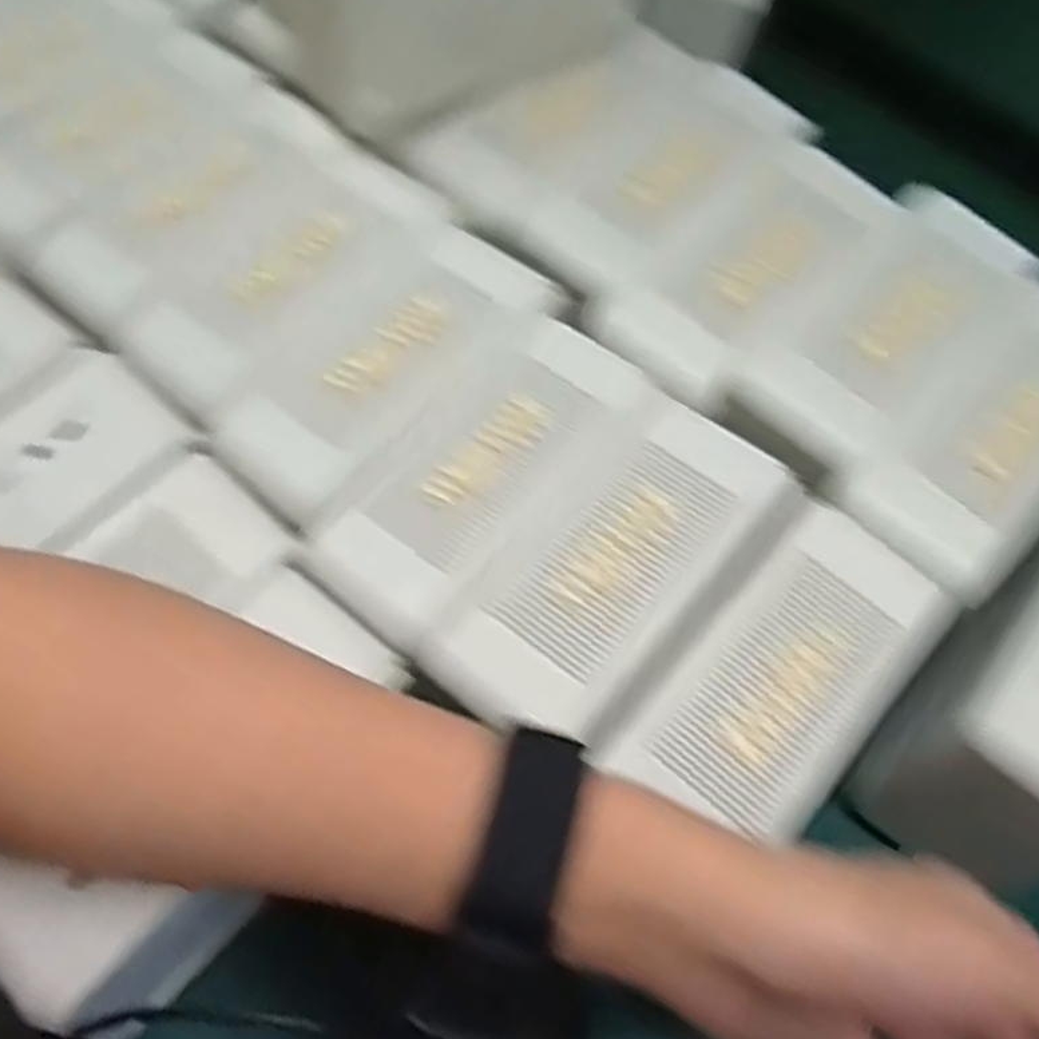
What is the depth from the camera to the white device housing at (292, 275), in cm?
40.8
